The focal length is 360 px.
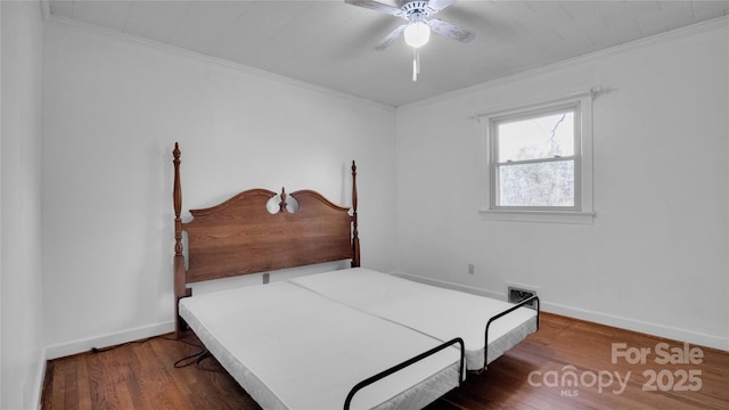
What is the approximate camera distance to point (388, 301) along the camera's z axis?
2.70 m

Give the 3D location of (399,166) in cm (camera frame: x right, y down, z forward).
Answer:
(46, -51, 475)

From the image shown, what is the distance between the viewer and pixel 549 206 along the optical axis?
341 cm

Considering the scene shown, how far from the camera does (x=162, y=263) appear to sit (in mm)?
2893

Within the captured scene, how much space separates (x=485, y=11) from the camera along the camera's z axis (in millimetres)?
2354

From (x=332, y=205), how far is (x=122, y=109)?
6.76ft

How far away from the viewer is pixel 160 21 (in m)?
2.48

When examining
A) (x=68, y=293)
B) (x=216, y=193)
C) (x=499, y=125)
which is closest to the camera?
(x=68, y=293)

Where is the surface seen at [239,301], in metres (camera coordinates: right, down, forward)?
(-0.95, 0.73, 2.70)

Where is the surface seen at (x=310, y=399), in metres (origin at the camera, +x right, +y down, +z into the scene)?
(-0.22, 0.78, 1.42)

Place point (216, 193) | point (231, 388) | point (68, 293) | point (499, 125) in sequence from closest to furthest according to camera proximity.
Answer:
1. point (231, 388)
2. point (68, 293)
3. point (216, 193)
4. point (499, 125)

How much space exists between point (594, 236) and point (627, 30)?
1.64 m

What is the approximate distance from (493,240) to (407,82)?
1915 mm

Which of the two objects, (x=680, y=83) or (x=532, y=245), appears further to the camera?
(x=532, y=245)

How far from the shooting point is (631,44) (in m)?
2.86

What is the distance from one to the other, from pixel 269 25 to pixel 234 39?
15.4 inches

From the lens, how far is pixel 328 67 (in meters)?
3.35

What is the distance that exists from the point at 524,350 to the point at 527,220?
136 cm

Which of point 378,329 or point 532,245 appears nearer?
point 378,329

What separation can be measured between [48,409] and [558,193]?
3.99 m

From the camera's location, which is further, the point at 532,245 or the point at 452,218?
the point at 452,218

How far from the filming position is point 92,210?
2.58 metres

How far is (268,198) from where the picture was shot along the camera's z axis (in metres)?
3.41
